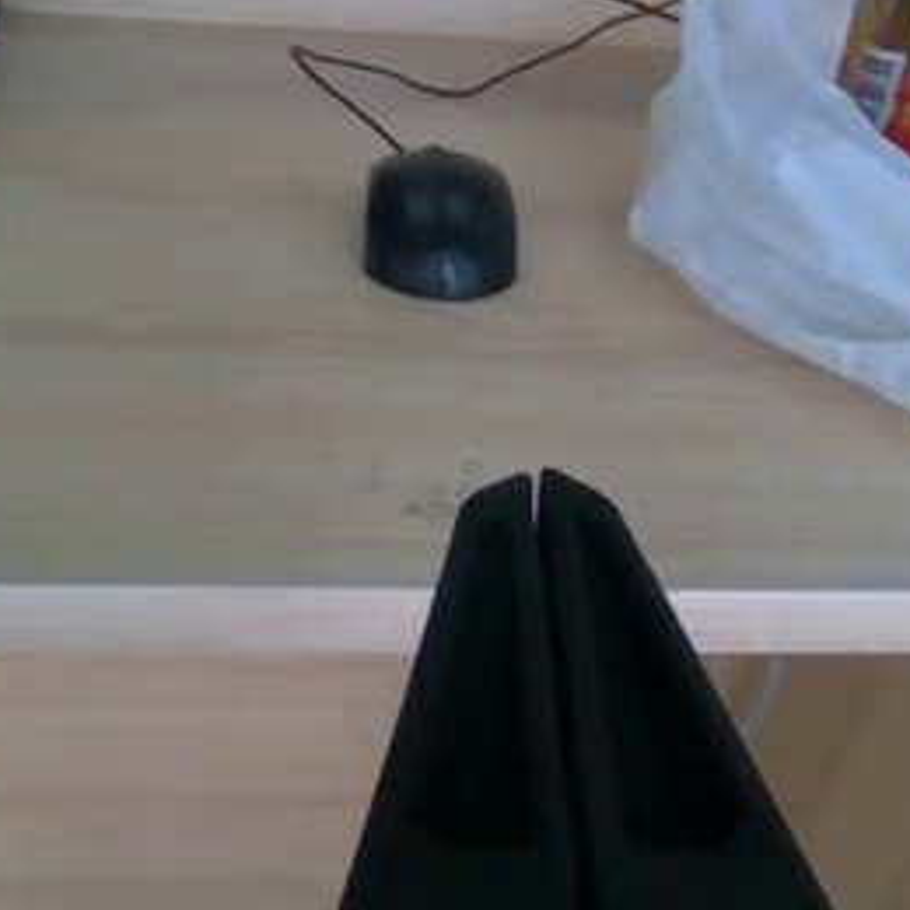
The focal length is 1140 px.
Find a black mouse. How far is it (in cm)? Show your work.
Pixel: (442, 204)
Edges: (369, 224), (516, 224)
Apparent size = 516 − 369 = 147 px
Physical size ≈ 4.9 cm
Depth = focal length × physical size / apparent size = 1140 × 4.9 / 147 = 38.0 cm
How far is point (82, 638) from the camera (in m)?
0.25
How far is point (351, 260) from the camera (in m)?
0.39
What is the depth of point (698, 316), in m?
0.37
